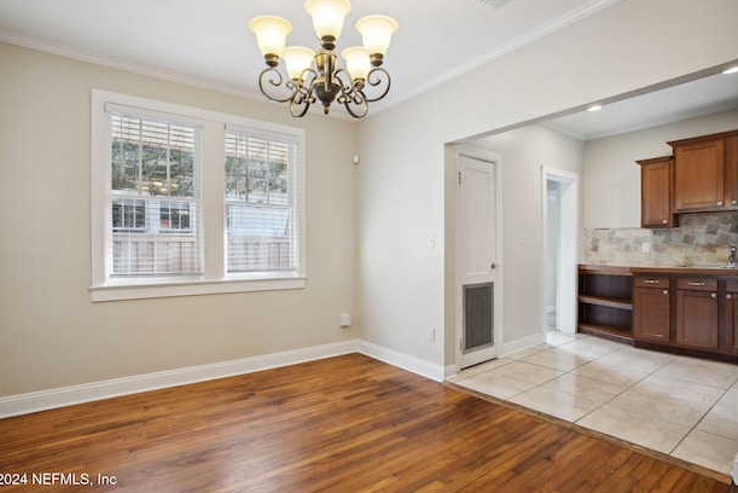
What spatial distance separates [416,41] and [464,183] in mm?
1457

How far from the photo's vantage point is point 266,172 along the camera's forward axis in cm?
412

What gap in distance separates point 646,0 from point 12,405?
5130mm

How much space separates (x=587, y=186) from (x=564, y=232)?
81cm

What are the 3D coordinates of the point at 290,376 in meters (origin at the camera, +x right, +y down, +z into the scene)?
(-0.77, 1.28, 3.81)

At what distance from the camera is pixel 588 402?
10.2 feet

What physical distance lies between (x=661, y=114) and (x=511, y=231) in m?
2.42

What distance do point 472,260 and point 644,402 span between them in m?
1.83

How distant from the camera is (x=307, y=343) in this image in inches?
171

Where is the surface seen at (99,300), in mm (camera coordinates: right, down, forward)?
(-2246, 448, 3229)

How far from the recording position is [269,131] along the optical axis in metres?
4.09

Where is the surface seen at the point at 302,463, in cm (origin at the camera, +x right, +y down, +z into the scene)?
(-39, 128, 229)

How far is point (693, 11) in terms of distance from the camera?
6.99 feet

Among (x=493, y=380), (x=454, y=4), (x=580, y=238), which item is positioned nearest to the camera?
(x=454, y=4)

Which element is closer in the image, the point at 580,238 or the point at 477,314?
the point at 477,314

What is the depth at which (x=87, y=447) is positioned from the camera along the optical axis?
247 centimetres

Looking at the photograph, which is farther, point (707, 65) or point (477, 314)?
point (477, 314)

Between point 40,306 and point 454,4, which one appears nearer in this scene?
point 454,4

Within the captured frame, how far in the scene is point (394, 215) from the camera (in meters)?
4.22

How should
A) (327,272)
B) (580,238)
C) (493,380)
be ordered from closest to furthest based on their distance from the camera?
(493,380)
(327,272)
(580,238)

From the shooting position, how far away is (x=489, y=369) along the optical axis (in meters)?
3.96

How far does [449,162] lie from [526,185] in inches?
60.2

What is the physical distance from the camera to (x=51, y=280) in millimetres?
3065
